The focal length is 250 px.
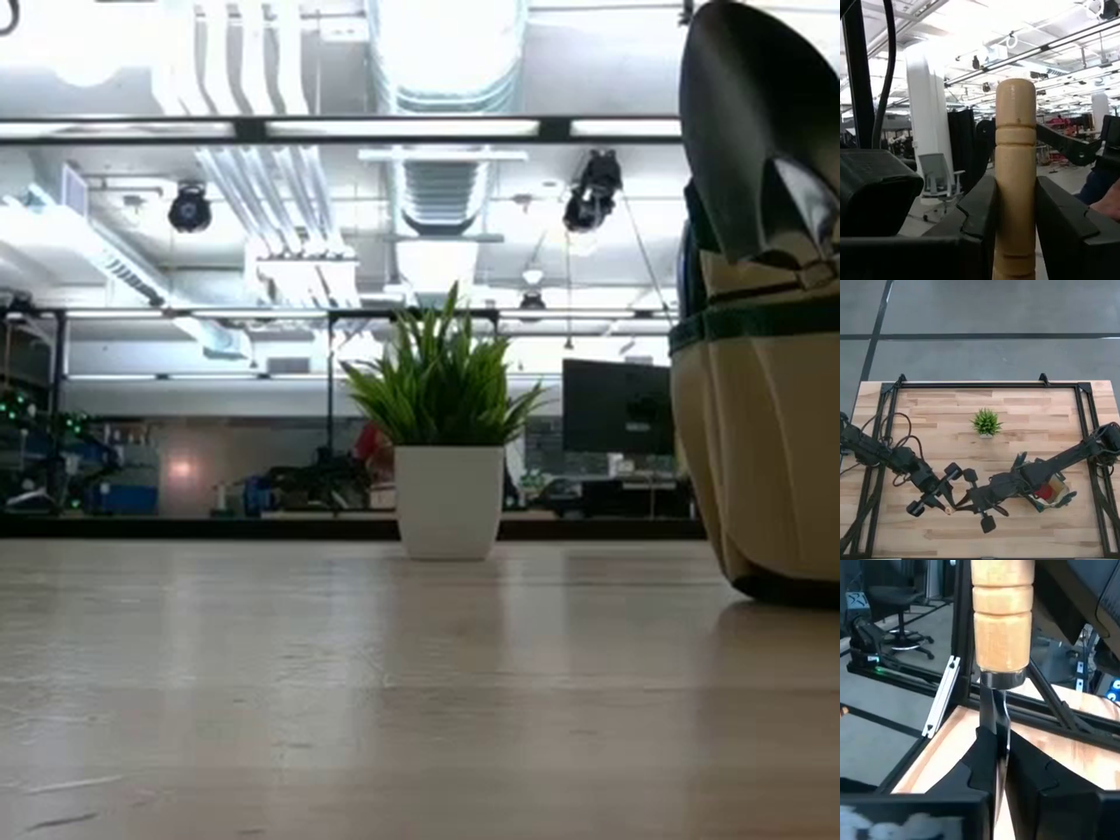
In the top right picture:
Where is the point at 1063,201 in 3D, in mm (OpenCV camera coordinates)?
(26, 19, 78)

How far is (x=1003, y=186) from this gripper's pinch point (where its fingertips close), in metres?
0.013

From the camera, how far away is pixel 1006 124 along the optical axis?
0.325 feet

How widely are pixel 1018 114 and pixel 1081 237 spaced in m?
0.053

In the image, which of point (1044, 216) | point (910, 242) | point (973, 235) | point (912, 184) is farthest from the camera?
point (912, 184)

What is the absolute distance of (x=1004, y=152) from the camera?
3.88 inches

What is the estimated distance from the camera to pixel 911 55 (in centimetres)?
384.9

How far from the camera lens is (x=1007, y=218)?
0.312 feet

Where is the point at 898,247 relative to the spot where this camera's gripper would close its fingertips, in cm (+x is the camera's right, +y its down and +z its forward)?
(-2.7, -0.5, -7.3)

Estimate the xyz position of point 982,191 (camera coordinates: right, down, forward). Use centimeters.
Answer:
(0.1, 1.8, 8.8)

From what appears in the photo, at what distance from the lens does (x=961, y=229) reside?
6.2 centimetres

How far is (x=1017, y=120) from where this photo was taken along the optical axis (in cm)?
9.8

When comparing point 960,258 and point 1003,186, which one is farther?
point 1003,186

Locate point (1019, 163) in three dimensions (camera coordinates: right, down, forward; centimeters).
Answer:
(1.6, 0.9, 9.7)

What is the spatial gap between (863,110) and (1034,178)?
55.7 cm

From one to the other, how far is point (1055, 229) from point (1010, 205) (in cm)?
2.5

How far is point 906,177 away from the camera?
0.146 meters

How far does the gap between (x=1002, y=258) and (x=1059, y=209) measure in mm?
37

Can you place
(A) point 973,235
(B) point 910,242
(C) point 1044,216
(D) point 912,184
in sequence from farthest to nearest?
(D) point 912,184, (C) point 1044,216, (A) point 973,235, (B) point 910,242

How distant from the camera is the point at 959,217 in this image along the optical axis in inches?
2.70

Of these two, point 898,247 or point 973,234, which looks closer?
point 898,247

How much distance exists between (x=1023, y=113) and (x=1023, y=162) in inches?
0.75

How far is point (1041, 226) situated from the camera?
0.284ft

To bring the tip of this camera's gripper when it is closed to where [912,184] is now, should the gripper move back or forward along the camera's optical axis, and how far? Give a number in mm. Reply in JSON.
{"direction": "forward", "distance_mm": 41}

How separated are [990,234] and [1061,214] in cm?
2.1

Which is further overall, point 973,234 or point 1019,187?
point 1019,187
